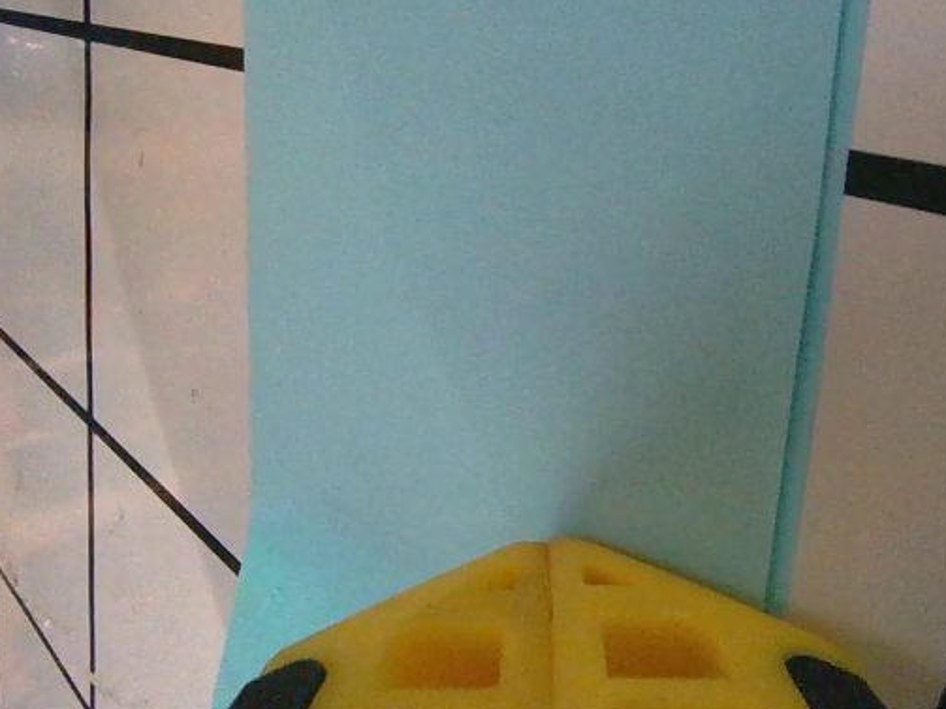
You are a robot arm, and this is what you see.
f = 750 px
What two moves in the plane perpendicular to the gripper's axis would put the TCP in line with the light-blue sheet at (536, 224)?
0.1 inches left and 1.8 inches up.
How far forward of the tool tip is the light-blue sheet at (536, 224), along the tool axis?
0.3 inches.
